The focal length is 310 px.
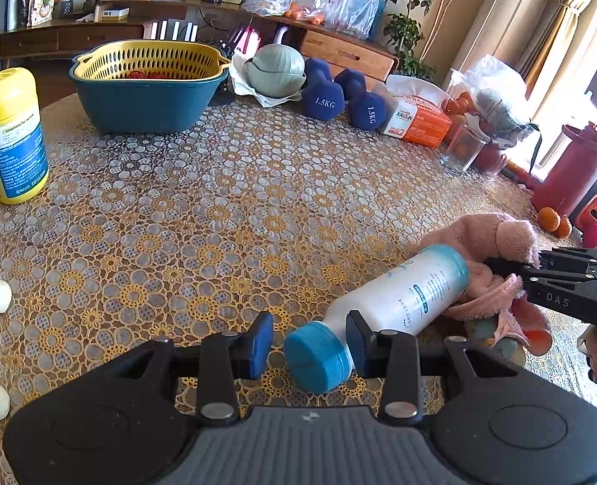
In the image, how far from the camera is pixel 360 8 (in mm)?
1354

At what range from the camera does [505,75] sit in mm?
423

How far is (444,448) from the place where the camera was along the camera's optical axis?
0.046 metres

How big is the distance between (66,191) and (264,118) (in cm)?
27.8

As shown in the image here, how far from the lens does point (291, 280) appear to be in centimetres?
24.0

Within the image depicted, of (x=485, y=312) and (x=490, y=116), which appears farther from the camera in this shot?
(x=490, y=116)

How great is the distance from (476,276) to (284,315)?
165mm

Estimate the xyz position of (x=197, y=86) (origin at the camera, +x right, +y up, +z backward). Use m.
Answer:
(-0.099, 0.150, -0.264)

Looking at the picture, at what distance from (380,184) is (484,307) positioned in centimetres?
21.7

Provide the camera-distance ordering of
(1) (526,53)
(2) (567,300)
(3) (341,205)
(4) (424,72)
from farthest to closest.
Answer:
1. (4) (424,72)
2. (1) (526,53)
3. (3) (341,205)
4. (2) (567,300)

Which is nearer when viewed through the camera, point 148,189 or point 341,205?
point 148,189

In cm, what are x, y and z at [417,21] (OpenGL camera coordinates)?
(68.5, 130.5, -140.9)

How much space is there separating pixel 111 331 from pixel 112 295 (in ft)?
0.089

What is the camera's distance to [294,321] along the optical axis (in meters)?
0.216

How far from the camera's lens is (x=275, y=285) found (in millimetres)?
232

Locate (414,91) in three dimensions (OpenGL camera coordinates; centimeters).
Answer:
(20.0, 26.5, -47.5)

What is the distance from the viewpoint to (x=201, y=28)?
1503 millimetres

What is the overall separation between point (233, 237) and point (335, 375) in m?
0.141

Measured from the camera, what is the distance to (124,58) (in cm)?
32.6

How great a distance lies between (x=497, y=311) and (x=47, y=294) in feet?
1.099

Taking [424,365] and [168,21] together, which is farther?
[168,21]

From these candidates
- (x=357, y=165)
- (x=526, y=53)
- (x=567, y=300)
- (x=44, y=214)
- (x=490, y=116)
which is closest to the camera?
(x=567, y=300)

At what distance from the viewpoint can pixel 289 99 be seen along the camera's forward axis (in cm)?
44.9
